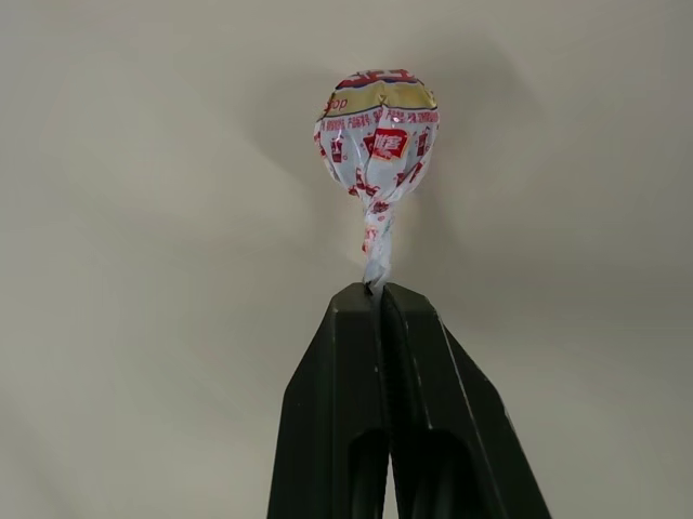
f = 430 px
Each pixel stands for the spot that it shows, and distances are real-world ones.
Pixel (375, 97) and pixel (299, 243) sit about 2 inches from each other.
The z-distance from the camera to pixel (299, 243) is 5 inches.
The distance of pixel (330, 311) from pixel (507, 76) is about 3 inches.
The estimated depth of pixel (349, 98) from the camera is 4 inches.
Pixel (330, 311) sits 3 inches from the camera.
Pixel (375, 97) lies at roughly 4 inches from the camera.
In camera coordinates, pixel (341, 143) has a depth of 4 inches.
